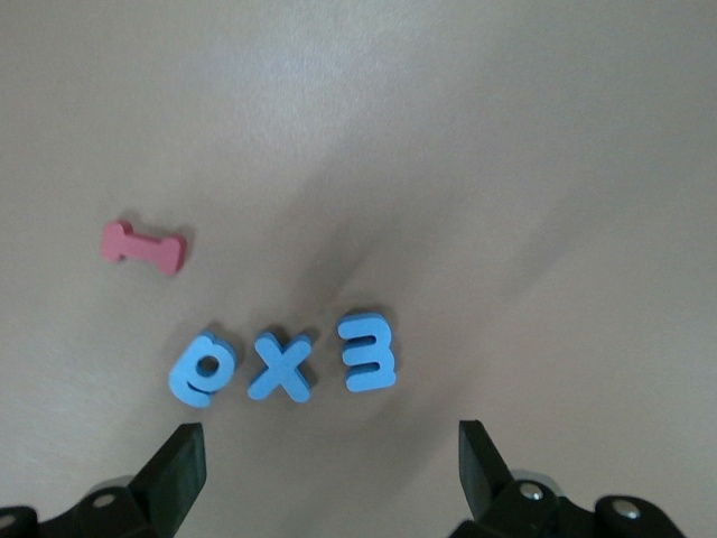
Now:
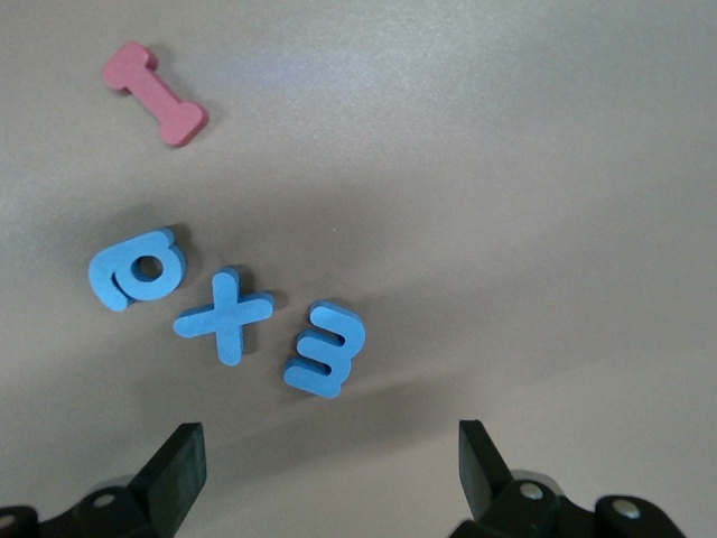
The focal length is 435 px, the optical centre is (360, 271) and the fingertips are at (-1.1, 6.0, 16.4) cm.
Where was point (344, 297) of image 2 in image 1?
[357, 305]
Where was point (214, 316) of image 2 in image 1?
[272, 372]
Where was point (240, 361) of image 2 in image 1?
[310, 394]
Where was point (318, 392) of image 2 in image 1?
[380, 386]
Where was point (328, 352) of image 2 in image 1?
[368, 352]
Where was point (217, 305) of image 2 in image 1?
[269, 363]
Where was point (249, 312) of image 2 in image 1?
[294, 356]
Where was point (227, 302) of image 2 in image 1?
[275, 357]
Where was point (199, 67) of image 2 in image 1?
[158, 210]
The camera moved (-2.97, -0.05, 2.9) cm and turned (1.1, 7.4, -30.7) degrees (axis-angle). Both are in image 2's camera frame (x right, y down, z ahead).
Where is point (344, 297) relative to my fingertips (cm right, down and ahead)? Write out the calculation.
In image 1: (357, 305)
Lens distortion: small
Without the rotation = (357, 305) rotated by (-1.1, -7.4, 30.7) degrees = (284, 292)
Shift in x = 284 − 344 = -60 px
Pixels from centre = 284 − 360 = -76 px
Depth = (focal length × move right − pixels from centre × move ahead) / shift = (435 × (-2.97) − (-76) × 2.9) / (-60) = (-1291.95 − (-220.4)) / (-60) = -1071.55 / (-60) = 17.9 cm
Right of the camera = (x − centre x) × depth / focal length = (344 − 360) × 17.9 / 435 = -0.7 cm
Down from the camera = (y − centre y) × depth / focal length = (297 − 271) × 17.9 / 435 = 1.1 cm
From the fingertips = (right, down, depth) − fingertips = (-0.7, 1.1, 17.9) − (-1.1, 6.0, 16.4) = (0.4, -4.9, 1.5) cm
Would closing now pinch that exact spot? no
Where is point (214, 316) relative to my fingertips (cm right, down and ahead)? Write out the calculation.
In image 1: (272, 372)
Lens distortion: small
Without the rotation = (272, 372) rotated by (-1.1, -7.4, 30.7) degrees = (170, 308)
Shift in x = 170 − 214 = -44 px
Pixels from centre = 170 − 360 = -190 px
Depth = (focal length × move right − pixels from centre × move ahead) / shift = (435 × (-2.97) − (-190) × 2.9) / (-44) = (-1291.95 − (-551)) / (-44) = -740.95 / (-44) = 16.8 cm
Right of the camera = (x − centre x) × depth / focal length = (214 − 360) × 16.8 / 435 = -5.6 cm
Down from the camera = (y − centre y) × depth / focal length = (316 − 271) × 16.8 / 435 = 1.7 cm
From the fingertips = (right, down, depth) − fingertips = (-5.6, 1.7, 16.8) − (-1.1, 6.0, 16.4) = (-4.5, -4.3, 0.4) cm
Would closing now pinch that exact spot? no
